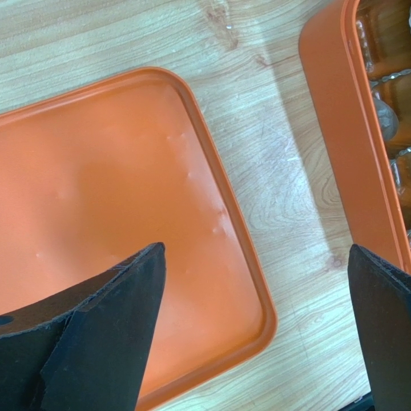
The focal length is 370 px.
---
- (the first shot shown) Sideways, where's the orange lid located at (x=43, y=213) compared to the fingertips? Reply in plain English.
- Close to 4.6 inches to the left.
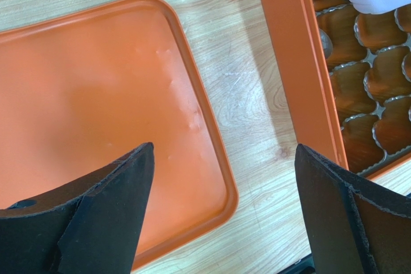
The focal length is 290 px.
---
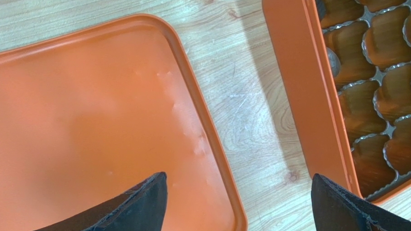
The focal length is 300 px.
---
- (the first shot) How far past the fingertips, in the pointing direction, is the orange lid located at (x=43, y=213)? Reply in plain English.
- 1.7 inches in the pointing direction.
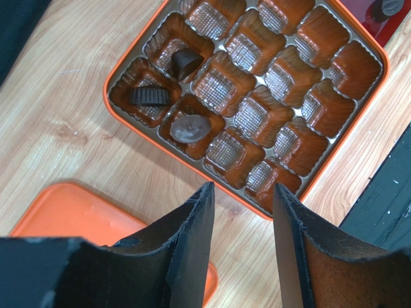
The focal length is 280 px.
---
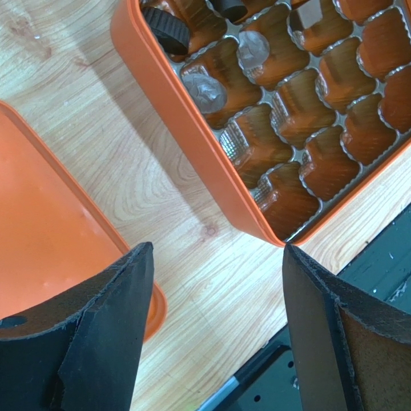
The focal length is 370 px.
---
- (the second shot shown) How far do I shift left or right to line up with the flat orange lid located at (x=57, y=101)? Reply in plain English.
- For the flat orange lid located at (x=57, y=101): 4.5 inches to the left.
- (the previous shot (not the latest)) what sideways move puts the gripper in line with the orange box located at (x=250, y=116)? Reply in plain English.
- Roughly 0.2 inches to the right.
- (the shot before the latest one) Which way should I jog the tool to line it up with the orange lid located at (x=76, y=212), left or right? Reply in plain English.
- I'd say left.
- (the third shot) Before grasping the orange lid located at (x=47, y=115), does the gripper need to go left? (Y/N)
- Y
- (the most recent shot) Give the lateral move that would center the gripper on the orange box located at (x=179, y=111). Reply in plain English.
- Approximately 0.9 inches to the left.
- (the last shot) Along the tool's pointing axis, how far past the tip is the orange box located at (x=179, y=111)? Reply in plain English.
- About 3.9 inches.
